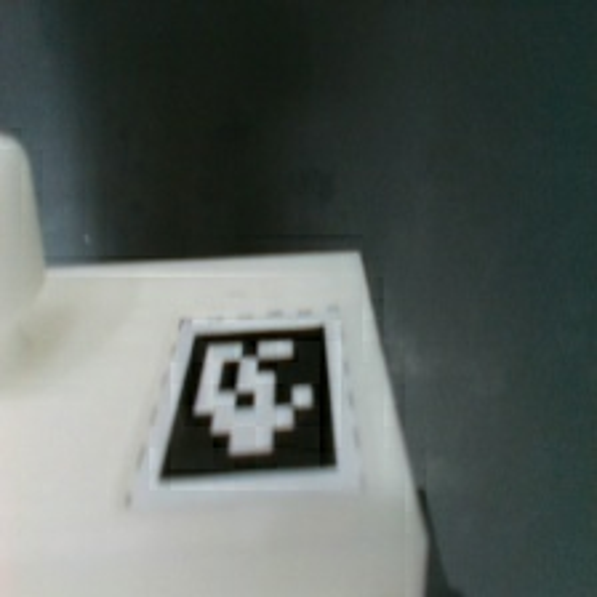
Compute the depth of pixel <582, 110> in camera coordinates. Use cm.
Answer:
About 13.1 centimetres.
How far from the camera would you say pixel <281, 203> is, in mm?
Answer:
133 millimetres from the camera.
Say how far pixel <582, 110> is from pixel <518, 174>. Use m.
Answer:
Somewhere around 0.021 metres.
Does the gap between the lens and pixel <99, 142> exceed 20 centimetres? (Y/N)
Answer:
N
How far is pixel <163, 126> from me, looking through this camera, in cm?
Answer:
12.6 centimetres or so.
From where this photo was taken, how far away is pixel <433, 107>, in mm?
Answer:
Around 129 millimetres.
